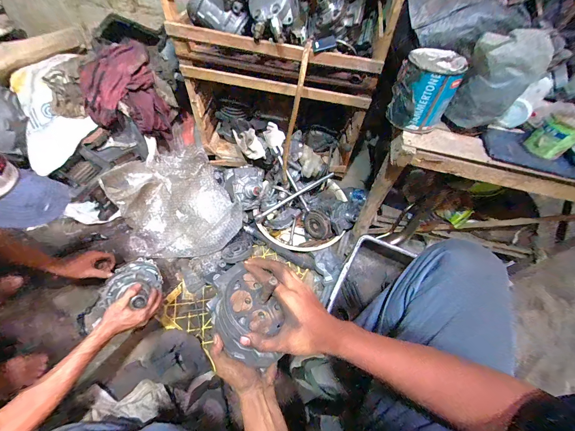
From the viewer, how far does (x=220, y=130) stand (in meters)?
1.09

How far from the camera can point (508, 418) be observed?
28.0cm

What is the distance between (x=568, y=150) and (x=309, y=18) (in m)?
0.68

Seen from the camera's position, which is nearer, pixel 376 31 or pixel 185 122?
pixel 376 31

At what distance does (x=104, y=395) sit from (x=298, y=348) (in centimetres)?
64.6

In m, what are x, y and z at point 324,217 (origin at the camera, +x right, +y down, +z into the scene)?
(0.132, 0.006, 0.895)

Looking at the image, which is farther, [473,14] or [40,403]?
[473,14]

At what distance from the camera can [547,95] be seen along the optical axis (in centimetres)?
63.4

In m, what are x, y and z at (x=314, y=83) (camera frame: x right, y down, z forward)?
(0.080, -0.396, 0.755)

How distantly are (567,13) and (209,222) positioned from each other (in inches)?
38.86

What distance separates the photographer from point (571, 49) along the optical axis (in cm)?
58.8

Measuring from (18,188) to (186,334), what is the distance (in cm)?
54.2

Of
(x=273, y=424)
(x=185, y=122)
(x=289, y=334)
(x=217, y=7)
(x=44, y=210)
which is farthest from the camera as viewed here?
(x=185, y=122)

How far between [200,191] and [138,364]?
521 millimetres

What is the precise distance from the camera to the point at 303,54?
64.8cm

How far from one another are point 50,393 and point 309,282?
2.209 feet

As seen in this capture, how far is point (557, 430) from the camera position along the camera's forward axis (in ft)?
0.85

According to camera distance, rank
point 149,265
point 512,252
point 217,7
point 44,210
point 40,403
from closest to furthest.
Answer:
point 44,210
point 40,403
point 217,7
point 149,265
point 512,252

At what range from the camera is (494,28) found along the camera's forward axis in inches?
19.68

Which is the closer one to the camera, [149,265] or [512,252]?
[149,265]

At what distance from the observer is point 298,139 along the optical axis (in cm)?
104.7

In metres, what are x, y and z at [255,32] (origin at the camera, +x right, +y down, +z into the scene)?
(-0.082, -0.469, 0.649)

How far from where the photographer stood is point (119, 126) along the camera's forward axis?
84.5 centimetres
